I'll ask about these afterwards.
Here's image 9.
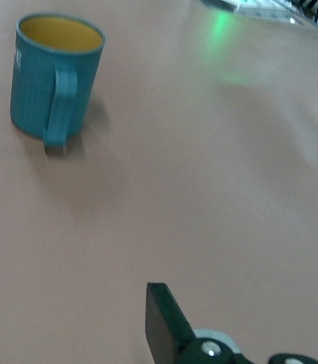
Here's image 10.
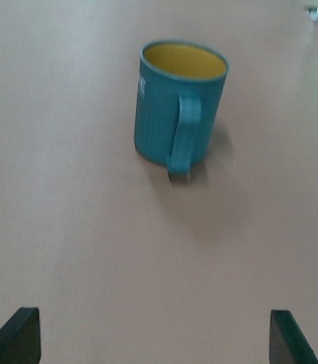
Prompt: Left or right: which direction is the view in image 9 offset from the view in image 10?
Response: right

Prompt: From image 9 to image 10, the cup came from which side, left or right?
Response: left

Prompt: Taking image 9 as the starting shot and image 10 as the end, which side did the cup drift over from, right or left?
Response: left

